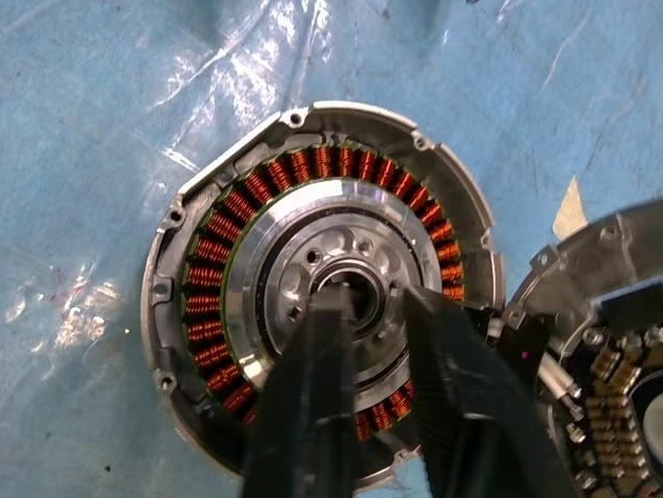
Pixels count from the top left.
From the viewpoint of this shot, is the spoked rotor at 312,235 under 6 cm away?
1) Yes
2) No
2
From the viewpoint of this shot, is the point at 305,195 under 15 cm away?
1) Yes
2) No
1
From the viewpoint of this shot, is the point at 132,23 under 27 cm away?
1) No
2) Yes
2
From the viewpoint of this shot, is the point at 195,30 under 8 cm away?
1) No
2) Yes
1
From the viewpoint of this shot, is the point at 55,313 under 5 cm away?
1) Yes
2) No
2
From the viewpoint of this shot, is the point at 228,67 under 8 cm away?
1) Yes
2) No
2
